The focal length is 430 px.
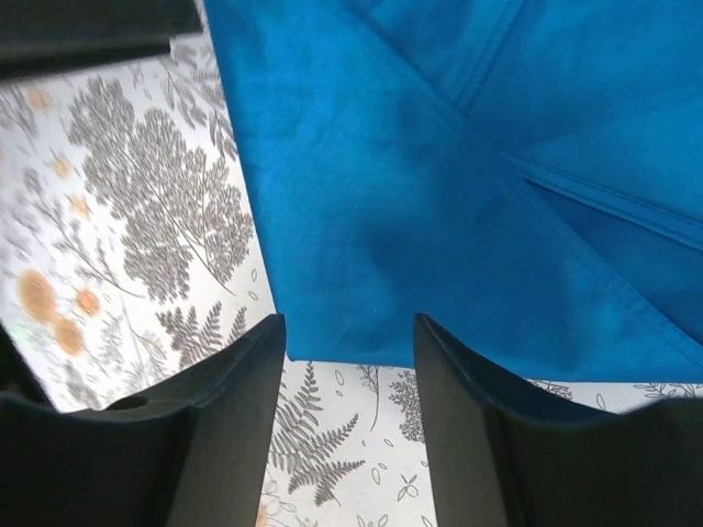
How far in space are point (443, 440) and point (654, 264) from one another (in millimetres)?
115

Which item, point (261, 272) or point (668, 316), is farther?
point (261, 272)

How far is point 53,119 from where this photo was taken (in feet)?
0.918

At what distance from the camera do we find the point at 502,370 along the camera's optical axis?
0.095 meters

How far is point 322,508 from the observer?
259 mm

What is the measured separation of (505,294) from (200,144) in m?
0.180

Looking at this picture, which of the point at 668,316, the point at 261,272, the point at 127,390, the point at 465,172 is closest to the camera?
the point at 668,316

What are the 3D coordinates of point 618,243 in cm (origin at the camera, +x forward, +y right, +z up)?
(16.1, 10.1, 1.0)

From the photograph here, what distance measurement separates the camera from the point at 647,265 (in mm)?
157

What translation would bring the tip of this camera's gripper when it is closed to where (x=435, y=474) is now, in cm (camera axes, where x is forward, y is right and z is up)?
(-4.2, 2.2, -3.3)

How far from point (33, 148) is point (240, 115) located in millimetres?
189

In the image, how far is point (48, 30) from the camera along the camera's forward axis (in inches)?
4.73

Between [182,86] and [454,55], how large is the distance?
0.149m

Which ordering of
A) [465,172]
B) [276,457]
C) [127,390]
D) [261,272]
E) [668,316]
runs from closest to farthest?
[668,316], [465,172], [261,272], [276,457], [127,390]

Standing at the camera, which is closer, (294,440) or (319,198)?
(319,198)

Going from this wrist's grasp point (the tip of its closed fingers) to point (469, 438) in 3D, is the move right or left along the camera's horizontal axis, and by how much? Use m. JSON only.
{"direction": "right", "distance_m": 0.022}

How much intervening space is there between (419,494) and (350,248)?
140 millimetres

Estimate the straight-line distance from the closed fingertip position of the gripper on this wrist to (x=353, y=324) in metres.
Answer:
0.062

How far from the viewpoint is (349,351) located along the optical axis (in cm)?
21.4

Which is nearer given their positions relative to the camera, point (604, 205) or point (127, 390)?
point (604, 205)

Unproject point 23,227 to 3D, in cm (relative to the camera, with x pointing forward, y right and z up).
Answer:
(31.3, -24.1, 3.0)

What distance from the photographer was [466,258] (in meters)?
0.186

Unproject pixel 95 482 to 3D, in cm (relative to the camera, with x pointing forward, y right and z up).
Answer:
(4.6, -2.8, -2.3)

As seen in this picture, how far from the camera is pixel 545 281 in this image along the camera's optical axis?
17.0 cm

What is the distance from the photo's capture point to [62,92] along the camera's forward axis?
0.273 metres

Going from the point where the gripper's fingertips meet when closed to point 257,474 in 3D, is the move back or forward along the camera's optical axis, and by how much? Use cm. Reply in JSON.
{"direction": "back", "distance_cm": 4.2}

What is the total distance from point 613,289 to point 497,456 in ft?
0.405
